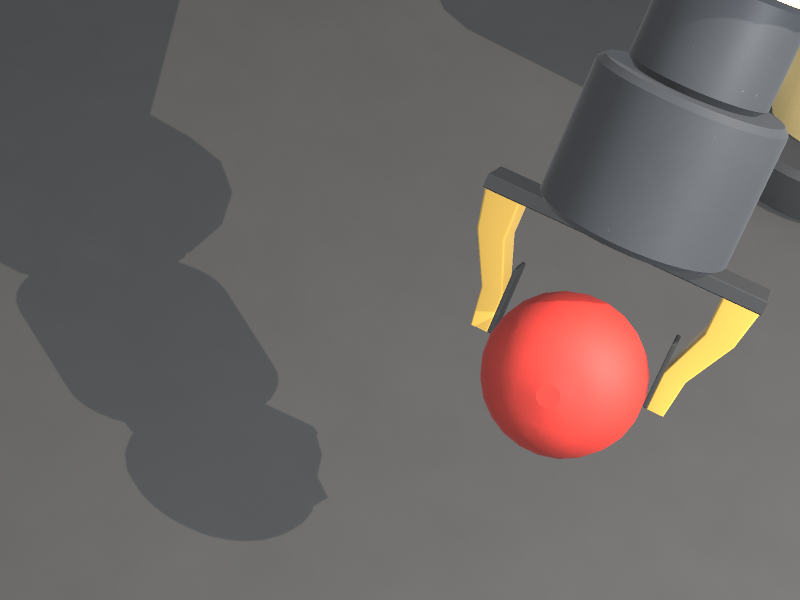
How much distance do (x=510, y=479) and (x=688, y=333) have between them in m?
0.149

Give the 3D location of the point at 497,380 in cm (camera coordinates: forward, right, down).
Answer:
(59.2, 3.7, 3.1)

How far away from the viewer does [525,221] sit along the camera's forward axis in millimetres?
896

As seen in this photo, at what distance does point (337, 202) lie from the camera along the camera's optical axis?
0.889 metres

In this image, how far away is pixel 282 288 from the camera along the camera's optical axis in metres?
0.840

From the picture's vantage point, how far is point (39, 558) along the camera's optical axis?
0.712 meters

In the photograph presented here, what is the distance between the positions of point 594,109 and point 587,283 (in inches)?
12.41

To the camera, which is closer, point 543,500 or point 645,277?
point 543,500

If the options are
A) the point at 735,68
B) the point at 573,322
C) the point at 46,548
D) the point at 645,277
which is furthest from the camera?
the point at 645,277

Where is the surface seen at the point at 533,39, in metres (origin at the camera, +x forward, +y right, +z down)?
(1.009, 0.087, -0.171)

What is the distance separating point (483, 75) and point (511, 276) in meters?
0.398

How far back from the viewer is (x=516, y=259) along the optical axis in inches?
34.43

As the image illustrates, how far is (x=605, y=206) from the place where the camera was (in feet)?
1.825

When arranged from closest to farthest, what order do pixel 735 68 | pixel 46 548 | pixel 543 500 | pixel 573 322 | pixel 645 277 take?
1. pixel 735 68
2. pixel 573 322
3. pixel 46 548
4. pixel 543 500
5. pixel 645 277

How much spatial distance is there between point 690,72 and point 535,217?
1.165ft

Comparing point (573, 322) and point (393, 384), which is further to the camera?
point (393, 384)

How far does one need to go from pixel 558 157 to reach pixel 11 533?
12.71 inches

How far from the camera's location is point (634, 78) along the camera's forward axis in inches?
21.60

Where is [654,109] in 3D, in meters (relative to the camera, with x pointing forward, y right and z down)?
(0.543, 0.090, -0.067)

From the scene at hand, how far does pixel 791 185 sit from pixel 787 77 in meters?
0.065

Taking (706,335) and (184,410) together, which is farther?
(184,410)

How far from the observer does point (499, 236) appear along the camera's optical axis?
0.600 meters

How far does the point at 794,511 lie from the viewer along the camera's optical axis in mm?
779
